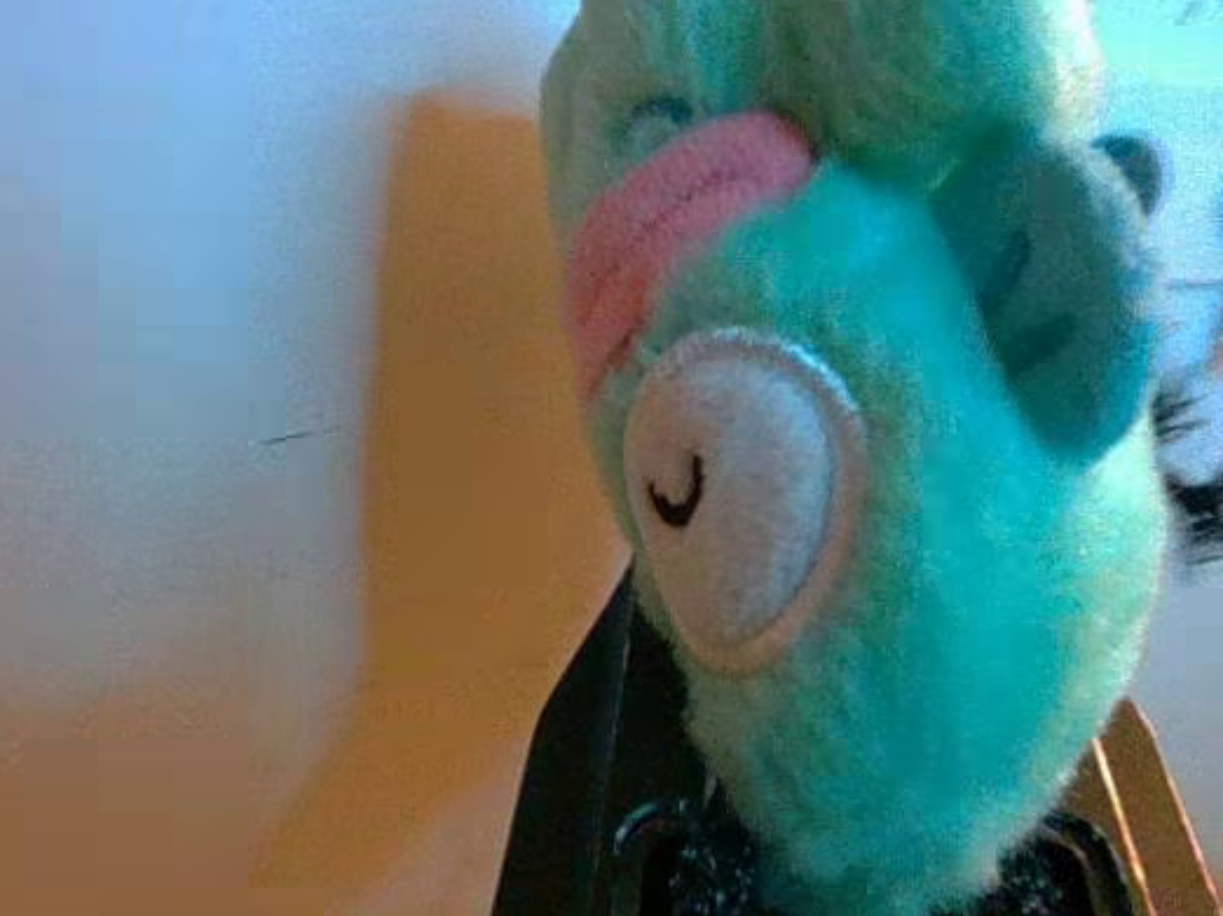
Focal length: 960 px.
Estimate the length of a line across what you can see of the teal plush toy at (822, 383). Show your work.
Real size: about 3.8 cm
Edge pixels: (592, 423), (1153, 327)
Size in pixels = sqrt((1153 - 592)^2 + (423 - 327)^2) = 569 px
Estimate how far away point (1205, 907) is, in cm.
6.1
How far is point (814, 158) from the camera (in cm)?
6.8
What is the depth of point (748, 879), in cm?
6.1
